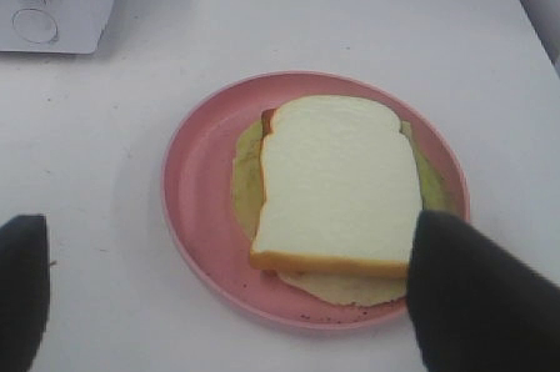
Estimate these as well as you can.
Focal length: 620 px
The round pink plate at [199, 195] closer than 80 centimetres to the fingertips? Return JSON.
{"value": true}
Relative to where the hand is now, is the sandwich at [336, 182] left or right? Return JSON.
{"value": "right"}
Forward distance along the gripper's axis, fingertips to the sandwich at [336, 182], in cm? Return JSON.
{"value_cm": 25.3}
